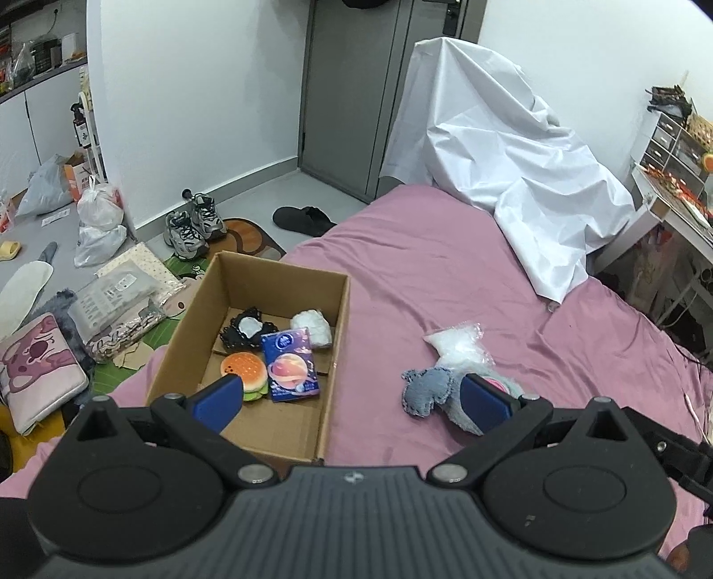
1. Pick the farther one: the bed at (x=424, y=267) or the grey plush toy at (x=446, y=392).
bed
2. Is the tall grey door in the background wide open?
No, the grey door looks closed.
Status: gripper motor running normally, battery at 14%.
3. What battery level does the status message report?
14%
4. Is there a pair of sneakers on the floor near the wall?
Yes, there is.
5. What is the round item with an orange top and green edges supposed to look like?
A hamburger
